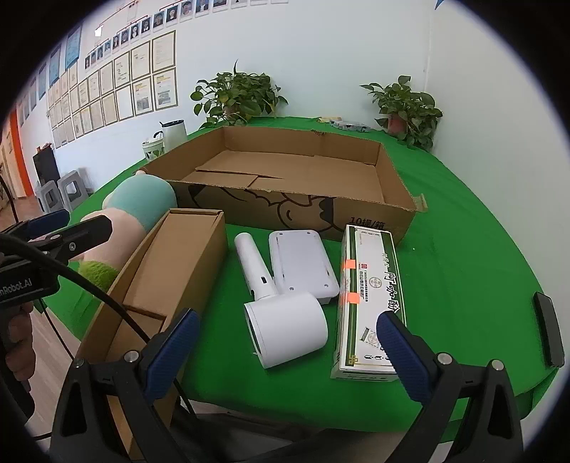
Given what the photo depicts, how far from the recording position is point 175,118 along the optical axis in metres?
1.305

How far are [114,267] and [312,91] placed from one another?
1.355m

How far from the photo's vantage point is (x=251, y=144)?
55.8 centimetres

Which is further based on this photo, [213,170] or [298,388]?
[213,170]

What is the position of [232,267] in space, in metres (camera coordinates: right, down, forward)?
(-0.064, 0.026, 0.248)

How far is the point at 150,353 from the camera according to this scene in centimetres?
6.5

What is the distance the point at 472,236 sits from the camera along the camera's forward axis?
328 mm

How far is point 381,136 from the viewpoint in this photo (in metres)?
0.926

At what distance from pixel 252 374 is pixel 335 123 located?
1139mm

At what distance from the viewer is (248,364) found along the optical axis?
0.540 ft

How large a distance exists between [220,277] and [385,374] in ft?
0.636

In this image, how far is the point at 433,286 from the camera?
0.771 ft

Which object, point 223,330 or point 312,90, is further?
point 312,90

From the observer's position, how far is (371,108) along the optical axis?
1.063 metres

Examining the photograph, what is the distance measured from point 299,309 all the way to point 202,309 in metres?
0.104

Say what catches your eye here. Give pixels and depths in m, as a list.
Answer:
- green-and-white packet (371, 296): 0.177 m
- plush toy (139, 207): 0.217 m
- white hair dryer (281, 317): 0.150 m
- large open cardboard box (356, 217): 0.253 m
- narrow brown carton (178, 264): 0.183 m

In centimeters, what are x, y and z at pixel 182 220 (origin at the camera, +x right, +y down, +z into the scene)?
(-11.9, -2.8, 22.7)

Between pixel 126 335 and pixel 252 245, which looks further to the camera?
pixel 252 245
